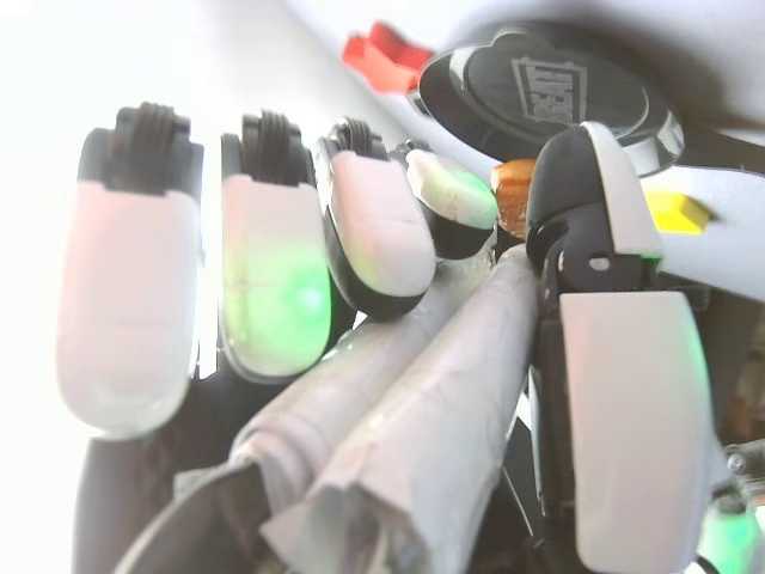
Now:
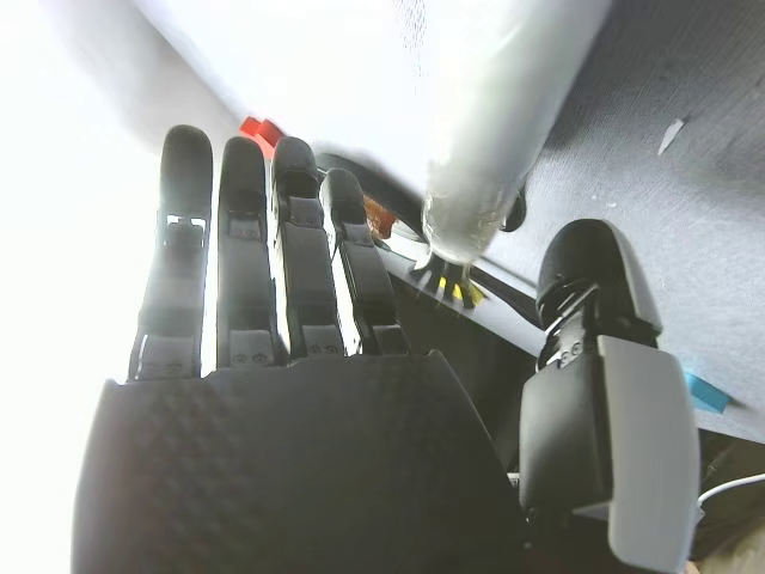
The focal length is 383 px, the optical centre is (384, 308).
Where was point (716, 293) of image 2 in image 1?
out of view
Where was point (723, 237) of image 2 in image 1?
out of view
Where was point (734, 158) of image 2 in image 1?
out of view
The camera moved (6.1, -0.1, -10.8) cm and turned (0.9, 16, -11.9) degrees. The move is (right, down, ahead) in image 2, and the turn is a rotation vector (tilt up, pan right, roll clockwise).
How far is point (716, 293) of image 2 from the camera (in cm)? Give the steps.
In image 1: out of view, so can't triangulate
Depth ~ 17.2 cm
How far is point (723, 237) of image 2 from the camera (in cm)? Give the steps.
In image 1: out of view, so can't triangulate
Depth ~ 13.7 cm
